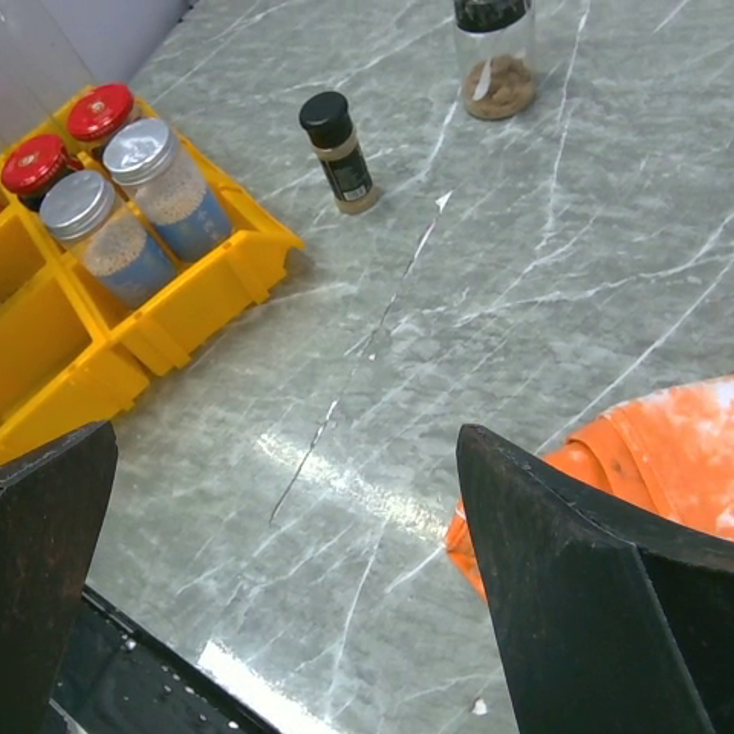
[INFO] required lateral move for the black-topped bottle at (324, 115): right
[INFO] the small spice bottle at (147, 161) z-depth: 43.9 cm
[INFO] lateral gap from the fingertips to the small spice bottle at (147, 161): 11.2 cm left
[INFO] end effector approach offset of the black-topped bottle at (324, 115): 36.9 cm
